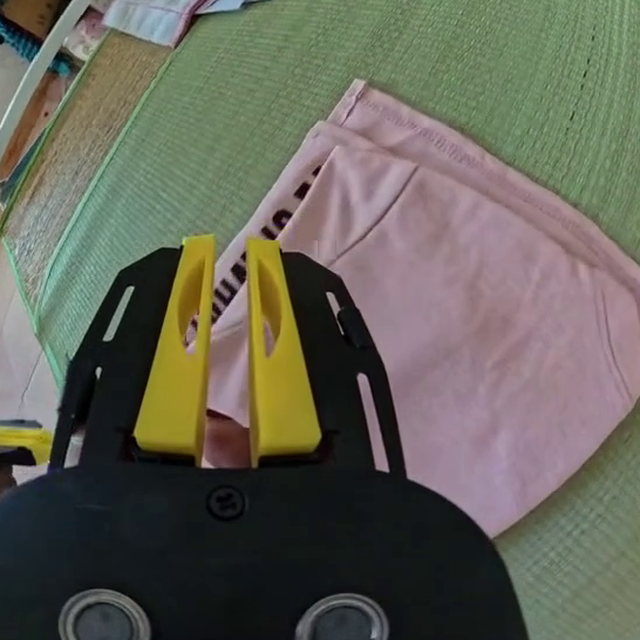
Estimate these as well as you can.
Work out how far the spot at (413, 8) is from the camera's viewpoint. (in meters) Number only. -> 0.280
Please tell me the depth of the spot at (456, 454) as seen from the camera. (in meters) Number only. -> 0.283
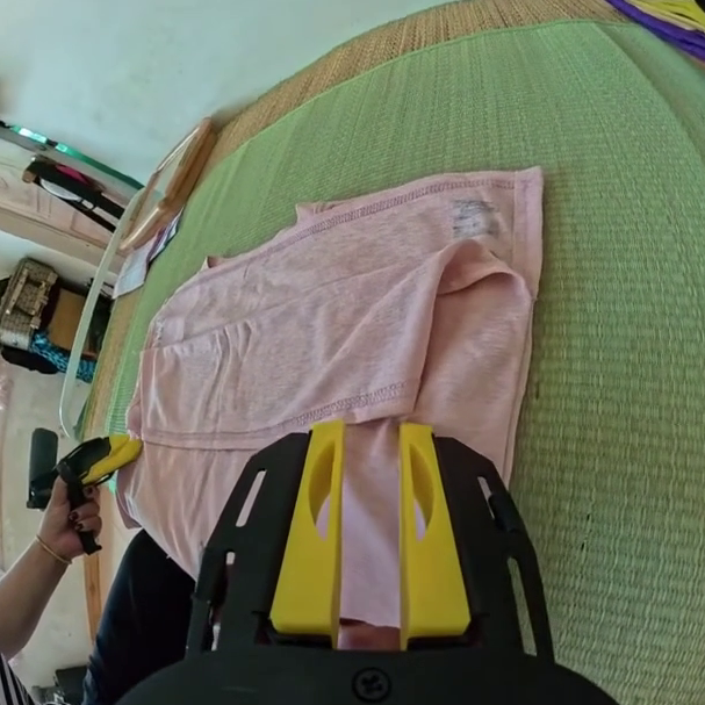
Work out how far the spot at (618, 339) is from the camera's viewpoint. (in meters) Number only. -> 0.177
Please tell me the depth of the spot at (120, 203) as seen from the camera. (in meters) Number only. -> 1.319
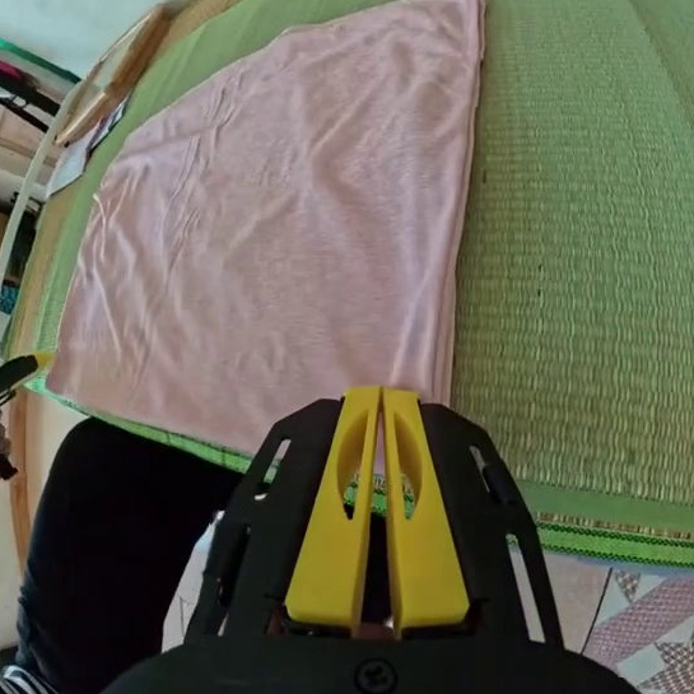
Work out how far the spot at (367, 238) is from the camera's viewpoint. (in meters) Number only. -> 0.268
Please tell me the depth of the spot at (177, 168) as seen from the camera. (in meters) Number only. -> 0.476
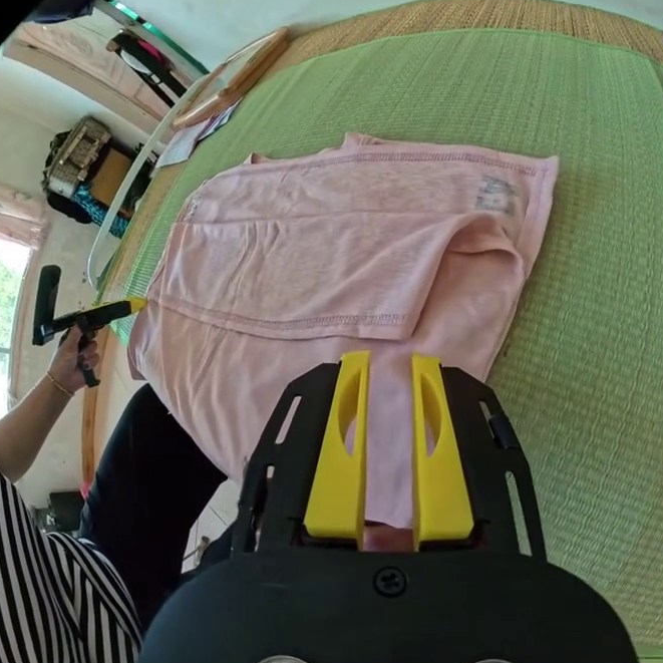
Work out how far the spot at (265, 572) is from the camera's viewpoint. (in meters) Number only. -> 0.044
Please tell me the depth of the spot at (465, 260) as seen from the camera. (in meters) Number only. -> 0.237
